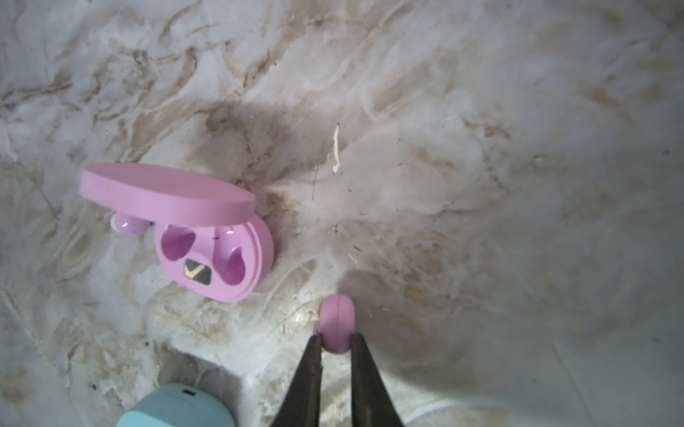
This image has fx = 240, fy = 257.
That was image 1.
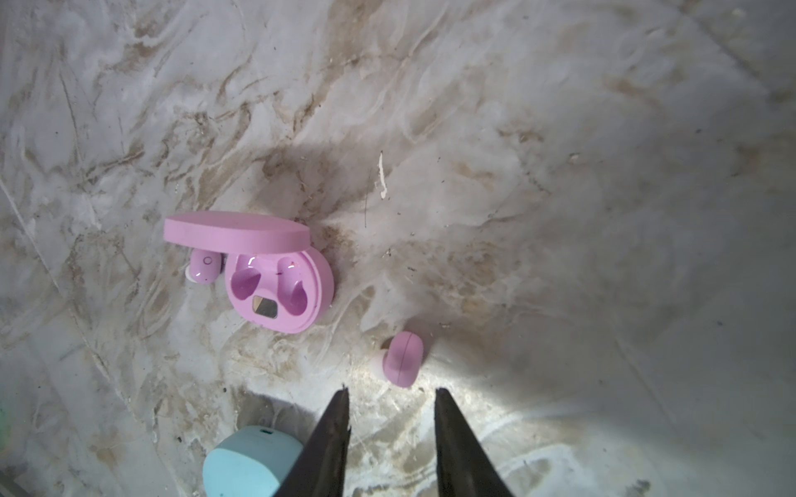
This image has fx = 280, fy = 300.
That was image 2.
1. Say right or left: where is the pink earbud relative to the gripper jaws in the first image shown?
left
